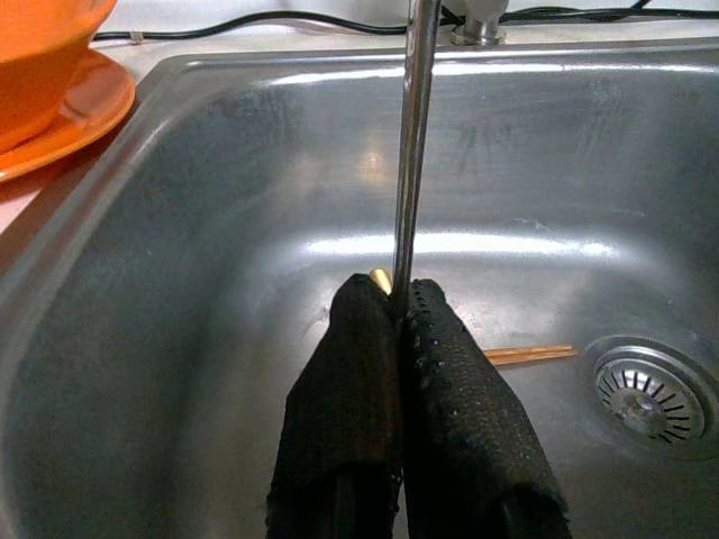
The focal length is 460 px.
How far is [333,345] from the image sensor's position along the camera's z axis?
0.229 feet

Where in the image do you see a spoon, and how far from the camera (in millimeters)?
(411, 134), 72 millimeters

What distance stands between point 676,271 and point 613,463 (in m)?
0.184

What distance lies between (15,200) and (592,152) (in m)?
0.407

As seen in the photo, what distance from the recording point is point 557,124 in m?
0.368

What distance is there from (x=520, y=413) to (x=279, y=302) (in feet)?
1.125

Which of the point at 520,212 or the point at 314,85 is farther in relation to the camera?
the point at 520,212

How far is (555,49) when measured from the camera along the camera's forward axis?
35.3cm

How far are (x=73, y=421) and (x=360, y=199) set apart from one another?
0.286 m

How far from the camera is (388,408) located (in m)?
0.059

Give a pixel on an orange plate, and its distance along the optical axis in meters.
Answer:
(71, 110), 0.263 meters

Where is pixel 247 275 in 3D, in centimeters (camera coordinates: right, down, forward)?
(-9.2, 0.9, 37.6)

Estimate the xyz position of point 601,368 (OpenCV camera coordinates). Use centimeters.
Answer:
(20.8, 8.9, 38.2)

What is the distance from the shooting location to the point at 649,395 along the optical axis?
0.366 metres

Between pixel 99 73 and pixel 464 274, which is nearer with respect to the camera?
pixel 99 73

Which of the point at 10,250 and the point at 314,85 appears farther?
the point at 314,85

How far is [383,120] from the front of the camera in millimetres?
363

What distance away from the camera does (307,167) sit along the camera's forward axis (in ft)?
1.238

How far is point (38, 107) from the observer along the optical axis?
0.773ft
